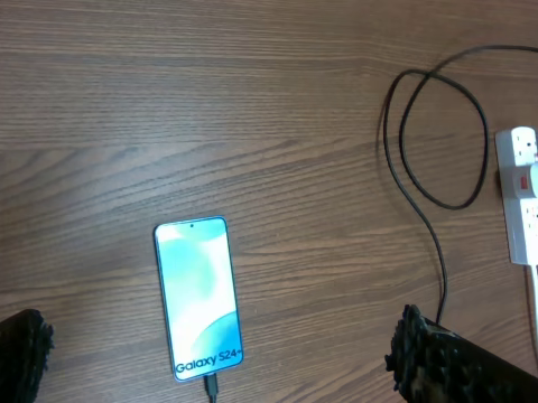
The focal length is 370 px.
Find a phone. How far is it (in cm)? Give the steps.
Location: (193, 241)
Opposite edges: (189, 221), (209, 373)
Span in the image = sqrt((209 - 189)^2 + (373 - 221)^2) = 153 px
Real span: about 15.6 cm
Distance = focal length * real span / span in the image = 370 * 15.6 / 153 = 37.7 cm
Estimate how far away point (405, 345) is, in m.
0.095
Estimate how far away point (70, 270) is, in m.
0.336
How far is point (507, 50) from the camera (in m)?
0.570
